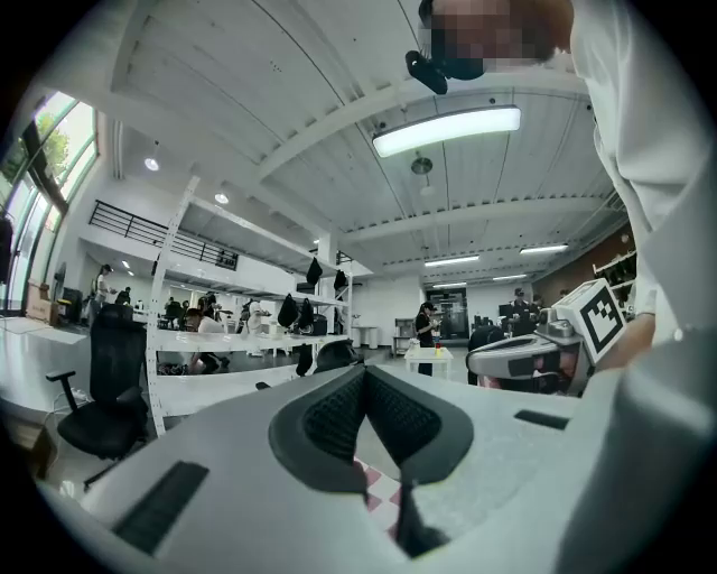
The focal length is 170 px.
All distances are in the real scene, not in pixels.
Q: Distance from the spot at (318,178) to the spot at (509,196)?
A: About 2.66 m
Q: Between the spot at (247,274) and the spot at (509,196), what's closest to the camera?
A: The spot at (509,196)
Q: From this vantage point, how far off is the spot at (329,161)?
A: About 1.60 m
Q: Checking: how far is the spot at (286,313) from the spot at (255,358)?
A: About 3.00 m
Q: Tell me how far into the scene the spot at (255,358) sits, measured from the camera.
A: About 3.23 m
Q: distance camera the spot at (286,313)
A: About 1.25 m
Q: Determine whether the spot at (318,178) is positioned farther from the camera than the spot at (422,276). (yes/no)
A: No
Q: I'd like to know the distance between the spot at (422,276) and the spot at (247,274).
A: About 6.22 m
